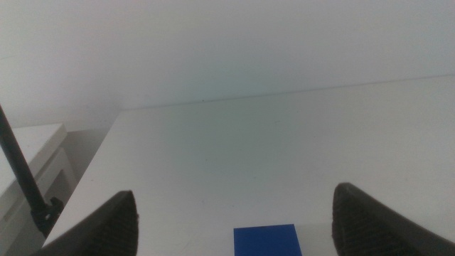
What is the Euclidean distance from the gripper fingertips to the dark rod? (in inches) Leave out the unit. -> 16.9
